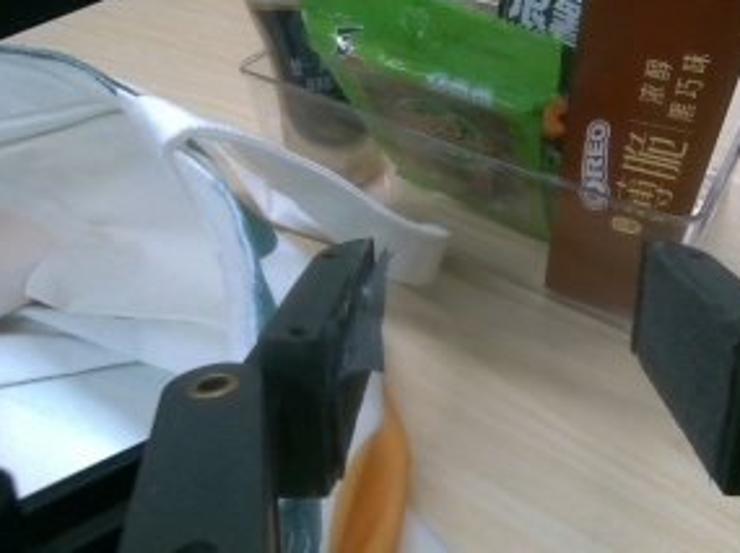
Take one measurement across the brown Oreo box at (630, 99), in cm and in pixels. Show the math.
Real span ≈ 5.3 cm
Edge pixels: (571, 79), (719, 129)
Apparent span = √((719 − 571)² + (129 − 79)²) = 156 px
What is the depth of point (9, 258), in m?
0.273
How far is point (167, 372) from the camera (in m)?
0.254
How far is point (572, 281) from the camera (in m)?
0.269
